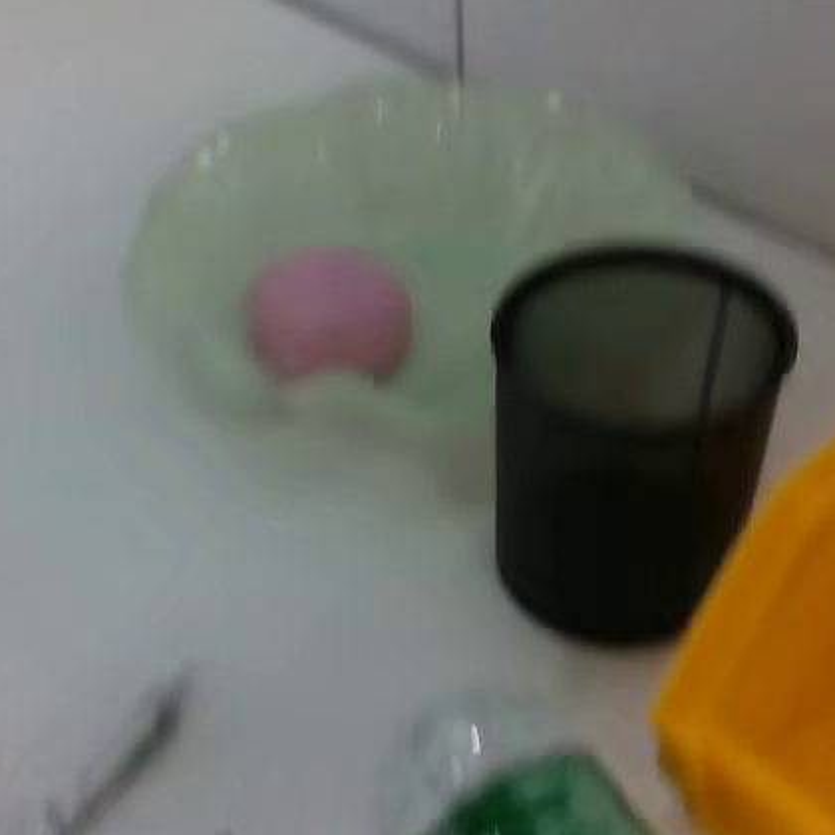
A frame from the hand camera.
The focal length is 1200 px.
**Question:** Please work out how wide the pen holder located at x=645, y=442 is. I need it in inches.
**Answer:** around 3 in

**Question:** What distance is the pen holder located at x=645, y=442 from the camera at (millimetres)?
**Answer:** around 308 mm

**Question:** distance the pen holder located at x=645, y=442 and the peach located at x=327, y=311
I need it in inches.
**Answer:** around 7 in

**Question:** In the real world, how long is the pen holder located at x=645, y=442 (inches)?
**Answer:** around 5 in

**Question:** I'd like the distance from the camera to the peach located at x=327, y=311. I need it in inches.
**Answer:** around 17 in

